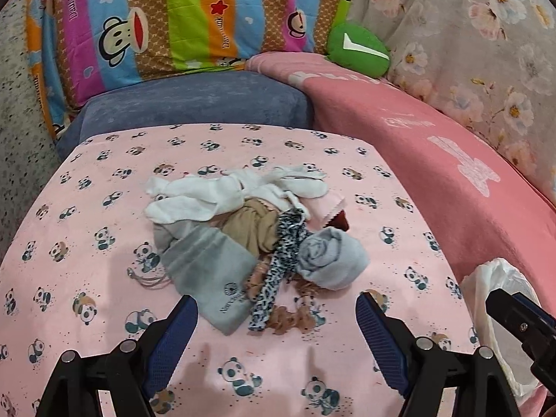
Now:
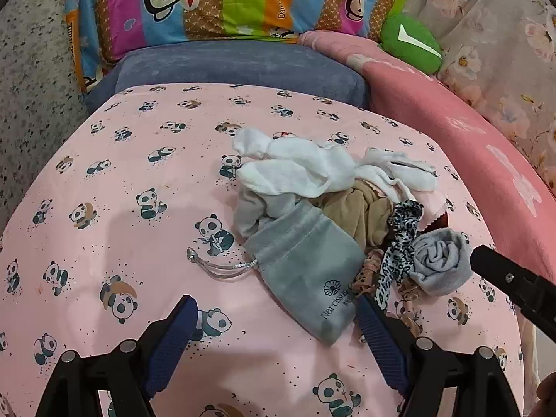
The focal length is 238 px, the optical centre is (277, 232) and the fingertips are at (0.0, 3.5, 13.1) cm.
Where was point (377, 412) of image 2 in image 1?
[280, 394]
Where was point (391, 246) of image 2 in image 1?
[277, 250]
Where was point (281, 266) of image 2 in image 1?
[186, 275]
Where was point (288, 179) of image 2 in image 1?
[179, 210]
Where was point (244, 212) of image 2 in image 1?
[159, 238]
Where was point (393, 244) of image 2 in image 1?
[278, 248]
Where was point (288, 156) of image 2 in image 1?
[180, 193]
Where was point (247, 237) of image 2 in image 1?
[162, 256]
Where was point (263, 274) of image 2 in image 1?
[174, 282]
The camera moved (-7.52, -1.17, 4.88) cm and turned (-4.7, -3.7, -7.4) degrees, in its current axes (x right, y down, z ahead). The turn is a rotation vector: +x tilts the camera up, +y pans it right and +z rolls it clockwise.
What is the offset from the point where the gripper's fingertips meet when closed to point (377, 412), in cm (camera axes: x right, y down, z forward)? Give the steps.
In image 1: (280, 394)
Lens distortion: too large to triangulate
Depth by eye ≈ 12.3 cm
Right of the camera ≈ 7.2 cm
Down from the camera ≈ 12.9 cm
Offset = (right, down, depth) - fingertips = (7.2, 12.9, 12.3) - (0.0, 3.5, 13.1) = (7.2, 9.4, -0.8) cm
Between the fingers? no
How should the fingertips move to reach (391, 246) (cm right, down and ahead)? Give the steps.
In image 1: (277, 250)
Lens distortion: too large to triangulate
Depth by eye ≈ 17.0 cm
Right of the camera ≈ 8.9 cm
Down from the camera ≈ 1.1 cm
Offset = (right, down, depth) - fingertips = (8.9, 1.1, 17.0) - (0.0, 3.5, 13.1) = (8.9, -2.4, 3.9) cm
Between the fingers? no
